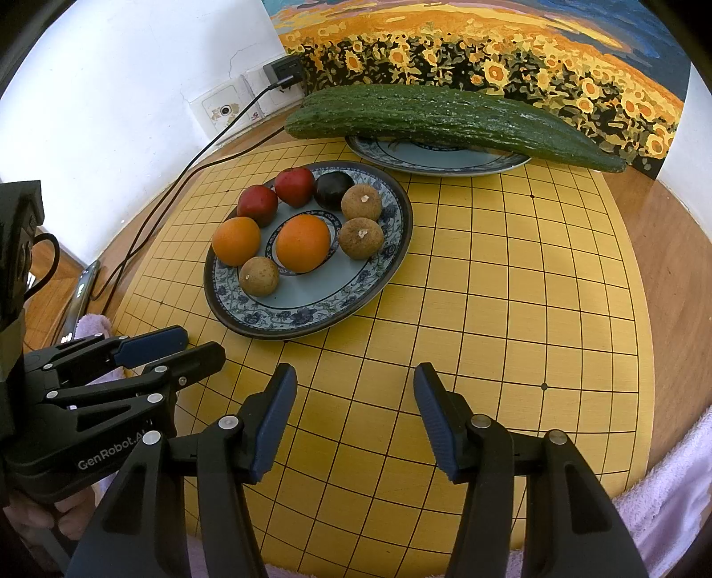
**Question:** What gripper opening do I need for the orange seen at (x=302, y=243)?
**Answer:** 31 millimeters

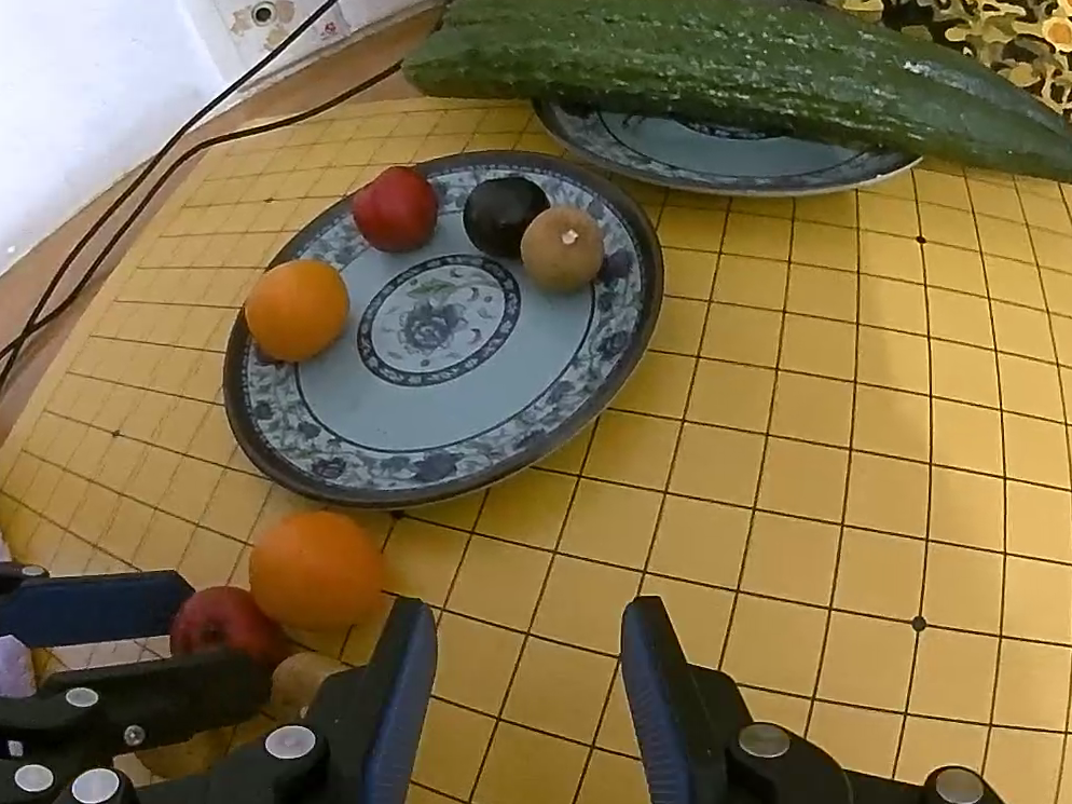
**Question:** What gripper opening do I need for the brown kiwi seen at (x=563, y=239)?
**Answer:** 26 millimeters

